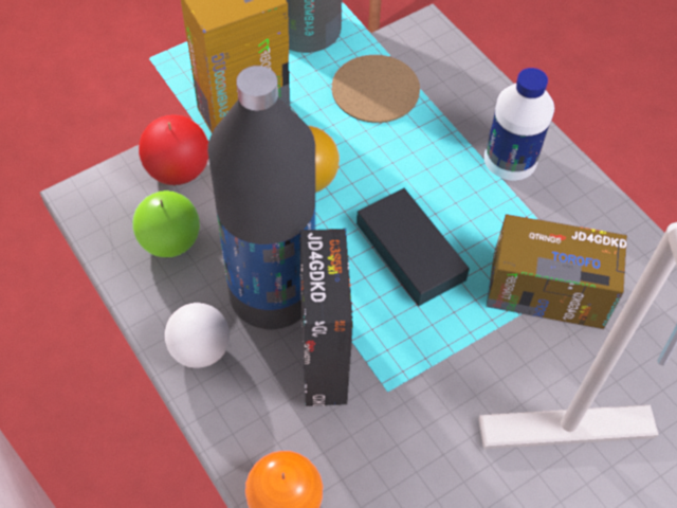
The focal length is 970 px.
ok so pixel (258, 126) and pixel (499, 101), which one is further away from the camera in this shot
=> Pixel (499, 101).
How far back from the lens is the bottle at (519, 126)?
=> 98.7 centimetres.
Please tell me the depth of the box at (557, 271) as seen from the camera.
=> 91.4 centimetres.
